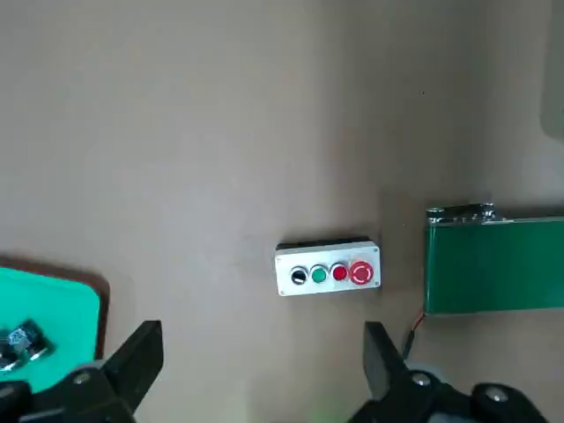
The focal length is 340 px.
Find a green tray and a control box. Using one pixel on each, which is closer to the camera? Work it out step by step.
Green tray: pixel (63, 306), depth ≈ 64.4 cm
Control box: pixel (339, 264), depth ≈ 54.7 cm
Comparison: 54.7 < 64.4
Closer to the camera: control box
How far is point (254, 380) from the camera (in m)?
0.674
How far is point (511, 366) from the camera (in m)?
0.662
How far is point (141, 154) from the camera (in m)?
0.593
